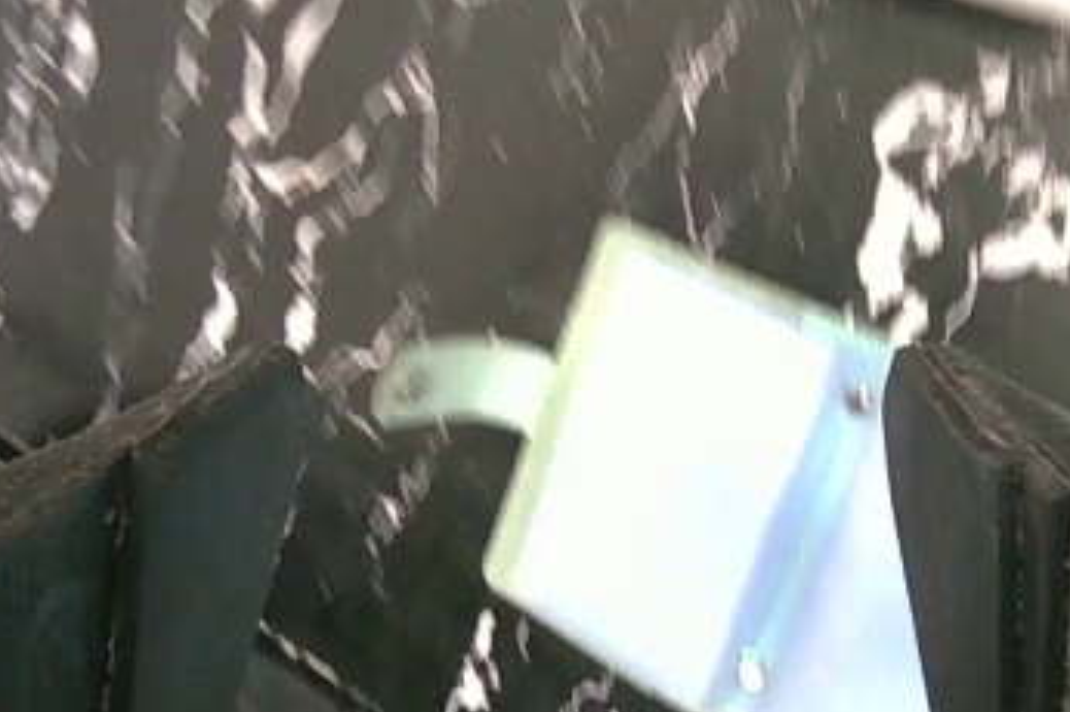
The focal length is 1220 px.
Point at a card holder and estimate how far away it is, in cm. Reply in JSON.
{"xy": [719, 512], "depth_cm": 29.6}
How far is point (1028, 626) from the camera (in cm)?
9.8
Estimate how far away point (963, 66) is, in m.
0.280
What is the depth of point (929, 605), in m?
0.127
